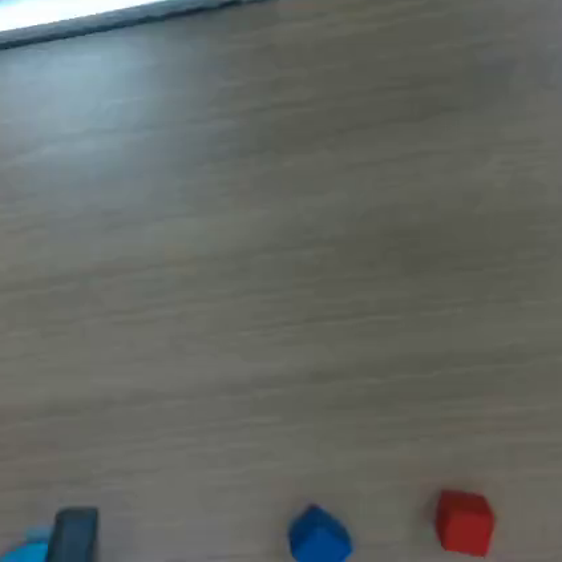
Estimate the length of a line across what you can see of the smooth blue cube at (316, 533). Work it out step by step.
True size ≈ 3.4 cm
Edge pixels: (288, 533), (347, 533)
Size in the image = 347 - 288 = 59 px
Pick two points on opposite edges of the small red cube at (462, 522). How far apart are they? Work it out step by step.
True size ≈ 3.2 cm
Edge pixels: (436, 518), (493, 528)
Size in the image = √((493 - 436)² + (528 - 518)²) = 58 px
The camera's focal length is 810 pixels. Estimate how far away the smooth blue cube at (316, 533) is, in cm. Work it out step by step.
Depth = focal length · true size / size in the image = 810 · 3.4 / 59 = 46.7 cm
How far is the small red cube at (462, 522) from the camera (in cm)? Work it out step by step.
Depth = focal length · true size / size in the image = 810 · 3.2 / 58 = 44.7 cm
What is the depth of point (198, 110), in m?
0.452
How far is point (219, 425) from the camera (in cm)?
49.1
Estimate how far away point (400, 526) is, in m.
0.493
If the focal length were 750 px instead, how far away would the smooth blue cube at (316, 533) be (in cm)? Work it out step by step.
Depth = focal length · true size / size in the image = 750 · 3.4 / 59 = 43.2 cm
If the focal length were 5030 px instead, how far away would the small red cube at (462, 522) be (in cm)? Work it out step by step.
Depth = focal length · true size / size in the image = 5030 · 3.2 / 58 = 277.5 cm
